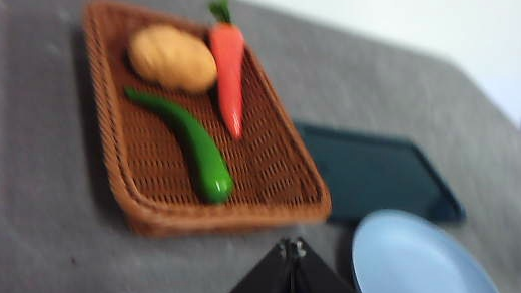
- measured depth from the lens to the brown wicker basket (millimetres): 322
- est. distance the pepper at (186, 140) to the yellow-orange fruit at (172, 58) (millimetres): 96
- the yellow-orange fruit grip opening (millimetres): 64
